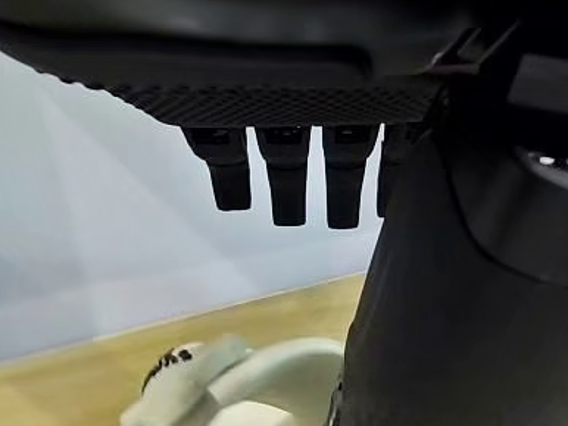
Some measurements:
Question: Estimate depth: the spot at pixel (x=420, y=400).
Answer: 0.075 m

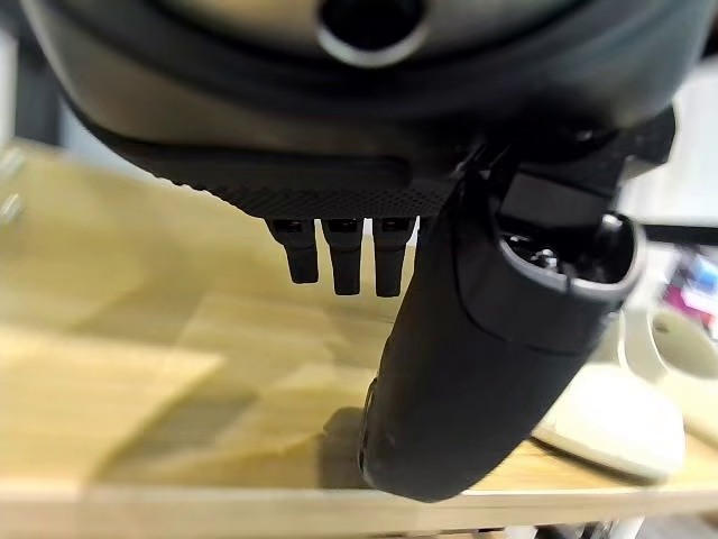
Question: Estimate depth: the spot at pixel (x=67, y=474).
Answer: 0.100 m

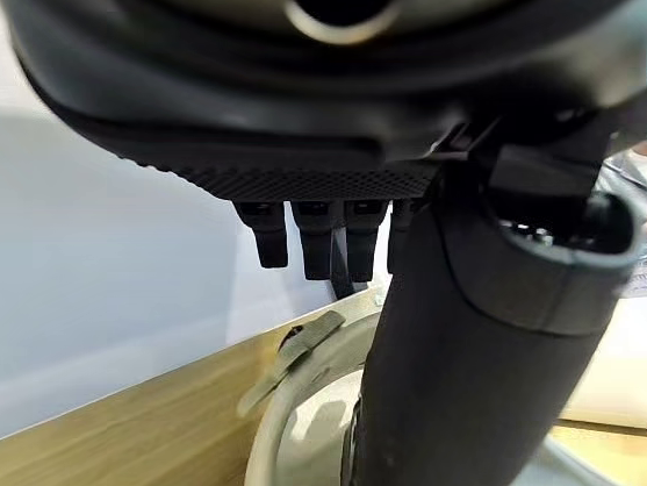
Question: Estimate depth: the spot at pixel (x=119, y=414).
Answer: 0.166 m

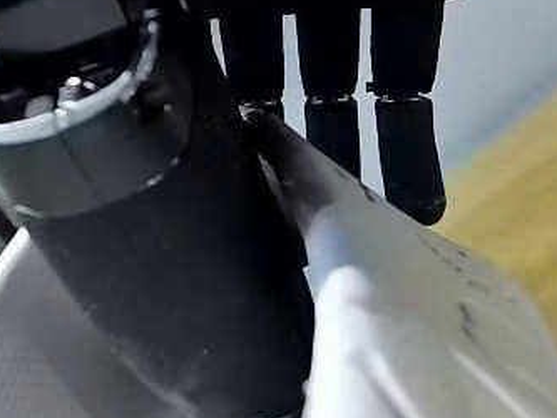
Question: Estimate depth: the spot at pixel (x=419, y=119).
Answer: 0.135 m

